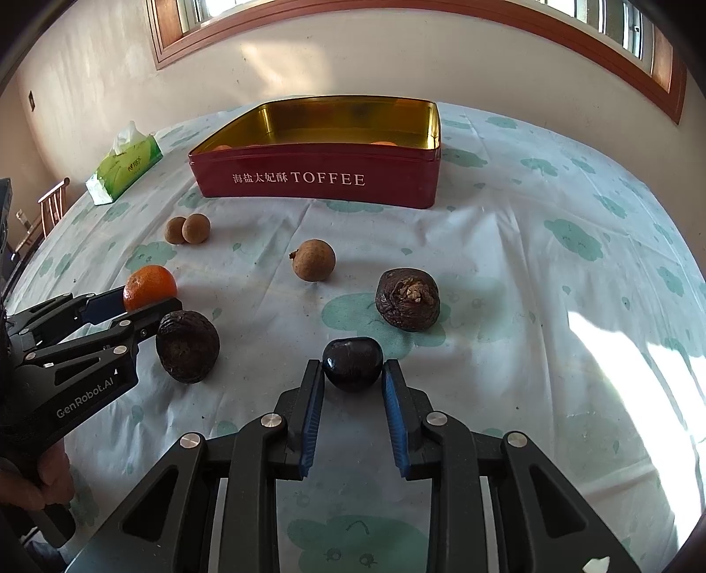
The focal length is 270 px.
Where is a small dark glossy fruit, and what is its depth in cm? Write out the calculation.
Position in the image: (351, 361)
Edges: (323, 368), (382, 362)
Size in pixels = √((382 - 323)² + (368 - 362)²) = 59 px
Actual size ≈ 2.6 cm
Depth = focal length · actual size / size in pixels = 270 · 2.6 / 59 = 11.9 cm
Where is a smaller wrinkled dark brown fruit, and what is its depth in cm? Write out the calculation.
Position in the image: (408, 295)
Edges: (375, 299), (439, 299)
Size in pixels = 439 - 375 = 64 px
Actual size ≈ 3.3 cm
Depth = focal length · actual size / size in pixels = 270 · 3.3 / 64 = 13.9 cm
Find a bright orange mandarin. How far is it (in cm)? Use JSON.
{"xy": [153, 283], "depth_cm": 13.7}
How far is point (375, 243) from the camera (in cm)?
18.0
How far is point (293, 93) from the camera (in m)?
0.545
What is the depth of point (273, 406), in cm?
12.2
